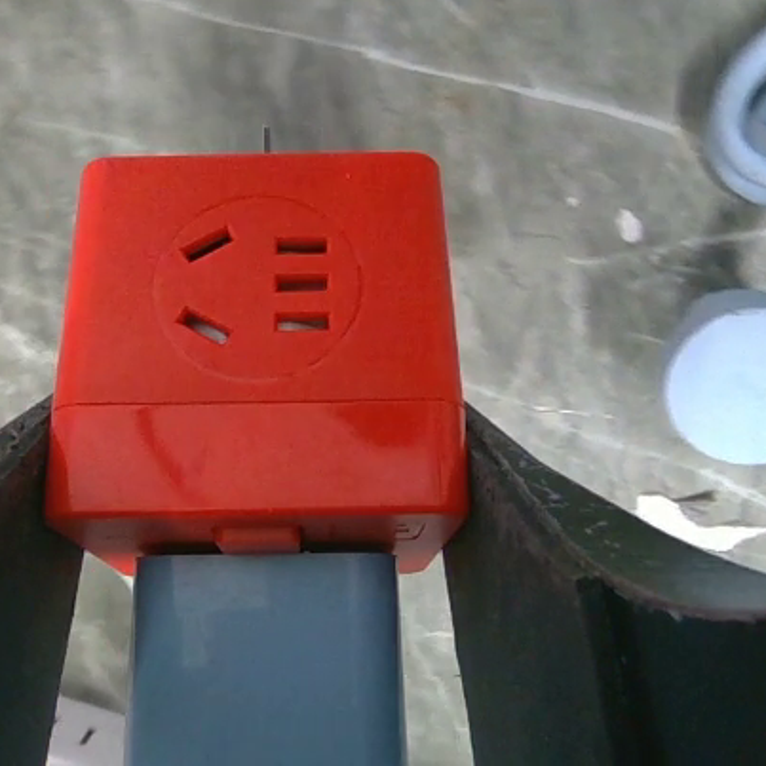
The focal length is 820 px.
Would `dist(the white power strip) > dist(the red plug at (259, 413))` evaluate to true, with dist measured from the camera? yes
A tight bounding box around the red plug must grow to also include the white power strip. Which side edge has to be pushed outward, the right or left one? left
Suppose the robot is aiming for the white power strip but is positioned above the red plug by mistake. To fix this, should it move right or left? left
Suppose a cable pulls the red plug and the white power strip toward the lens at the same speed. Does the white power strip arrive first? no
